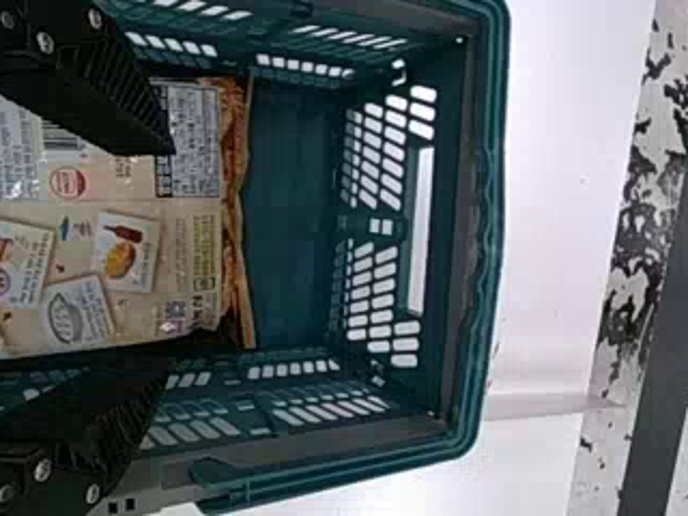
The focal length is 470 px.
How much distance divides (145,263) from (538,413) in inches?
15.25

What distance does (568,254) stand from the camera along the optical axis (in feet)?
1.506

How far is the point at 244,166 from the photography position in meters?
0.290

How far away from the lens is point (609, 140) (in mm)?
463

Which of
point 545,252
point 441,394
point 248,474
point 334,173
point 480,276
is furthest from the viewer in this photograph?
point 545,252

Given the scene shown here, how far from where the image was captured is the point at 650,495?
193.0 centimetres

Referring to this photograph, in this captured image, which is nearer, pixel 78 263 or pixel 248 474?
pixel 248 474

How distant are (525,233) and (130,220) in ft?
1.112

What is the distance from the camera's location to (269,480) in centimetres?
18.0

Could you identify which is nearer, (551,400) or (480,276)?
(480,276)

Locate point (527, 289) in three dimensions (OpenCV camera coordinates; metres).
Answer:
(0.173, 0.029, 0.443)

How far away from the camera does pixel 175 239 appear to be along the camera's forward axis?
25.5 cm

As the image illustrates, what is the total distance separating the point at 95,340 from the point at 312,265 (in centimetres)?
14.8

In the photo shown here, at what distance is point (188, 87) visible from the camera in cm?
24.9

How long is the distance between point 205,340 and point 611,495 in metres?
2.071

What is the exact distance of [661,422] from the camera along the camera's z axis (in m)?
1.897

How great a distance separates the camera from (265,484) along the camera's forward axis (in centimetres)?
17.9

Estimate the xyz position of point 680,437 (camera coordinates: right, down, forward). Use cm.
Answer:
(140.2, 75.0, 197.0)

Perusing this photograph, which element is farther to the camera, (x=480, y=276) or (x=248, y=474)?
(x=480, y=276)

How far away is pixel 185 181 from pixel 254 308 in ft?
0.355

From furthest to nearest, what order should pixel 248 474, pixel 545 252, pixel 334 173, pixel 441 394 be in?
pixel 545 252
pixel 334 173
pixel 441 394
pixel 248 474

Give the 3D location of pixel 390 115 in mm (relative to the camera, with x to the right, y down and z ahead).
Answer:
(27, -84, 272)

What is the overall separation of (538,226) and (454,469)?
0.781 feet
